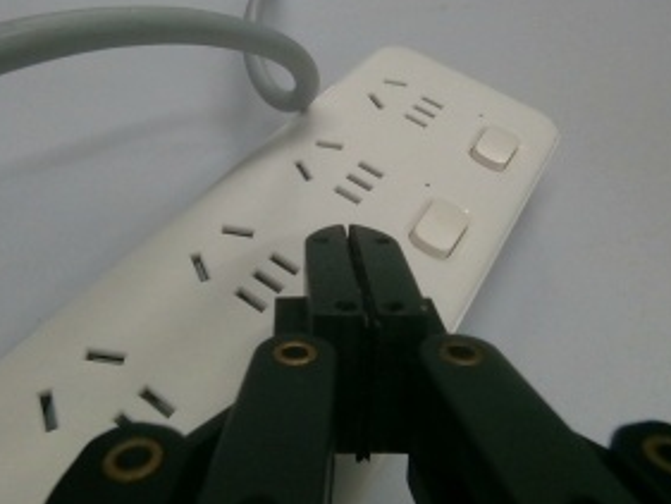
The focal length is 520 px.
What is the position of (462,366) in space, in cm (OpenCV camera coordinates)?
(1.7, 1.5, 7.1)

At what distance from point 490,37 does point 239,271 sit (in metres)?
0.21

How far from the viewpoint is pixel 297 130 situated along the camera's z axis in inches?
5.97

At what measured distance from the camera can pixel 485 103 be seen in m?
0.18

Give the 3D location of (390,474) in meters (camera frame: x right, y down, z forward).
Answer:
(0.011, 0.045, 0.108)

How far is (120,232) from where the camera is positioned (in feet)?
0.50

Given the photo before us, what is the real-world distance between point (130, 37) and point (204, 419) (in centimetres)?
7.2

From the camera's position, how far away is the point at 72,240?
0.15 metres

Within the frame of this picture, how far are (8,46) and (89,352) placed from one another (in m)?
0.06

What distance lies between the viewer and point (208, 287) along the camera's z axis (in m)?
0.11

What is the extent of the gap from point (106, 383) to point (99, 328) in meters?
0.01

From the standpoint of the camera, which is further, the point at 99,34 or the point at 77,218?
the point at 77,218

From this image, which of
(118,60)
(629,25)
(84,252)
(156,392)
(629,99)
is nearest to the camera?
(156,392)

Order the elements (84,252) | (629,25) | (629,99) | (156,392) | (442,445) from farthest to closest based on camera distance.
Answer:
(629,25)
(629,99)
(84,252)
(156,392)
(442,445)

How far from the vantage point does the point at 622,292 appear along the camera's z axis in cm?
17.7

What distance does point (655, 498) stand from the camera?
0.06m

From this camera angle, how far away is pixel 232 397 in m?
0.10

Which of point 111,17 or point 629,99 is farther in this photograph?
point 629,99

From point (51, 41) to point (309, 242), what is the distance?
0.06 meters

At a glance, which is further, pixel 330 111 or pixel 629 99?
pixel 629 99

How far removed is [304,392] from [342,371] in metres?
0.02

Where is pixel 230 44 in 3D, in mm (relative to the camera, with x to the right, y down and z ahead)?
(-24, -46, 113)

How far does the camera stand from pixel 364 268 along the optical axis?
0.09m
